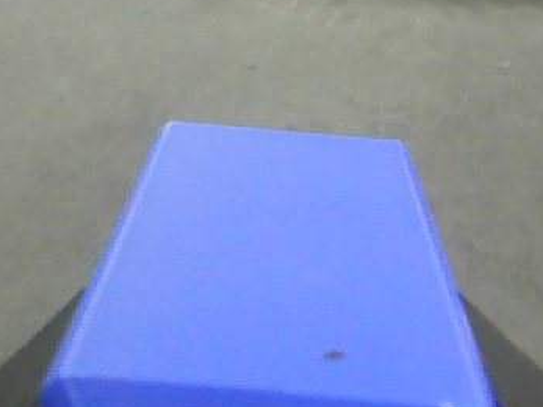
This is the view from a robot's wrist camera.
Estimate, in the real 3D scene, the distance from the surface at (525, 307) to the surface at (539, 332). 1.6 centimetres
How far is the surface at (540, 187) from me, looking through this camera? 46.9 centimetres
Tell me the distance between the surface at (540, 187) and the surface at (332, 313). 40.2 centimetres
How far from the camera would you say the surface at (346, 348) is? 9.3 centimetres
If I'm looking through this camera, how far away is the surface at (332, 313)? 9.9 centimetres
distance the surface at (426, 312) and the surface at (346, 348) 1.3 centimetres
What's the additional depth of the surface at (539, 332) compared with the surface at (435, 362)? 29.9 centimetres
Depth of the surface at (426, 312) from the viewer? 9.9 centimetres
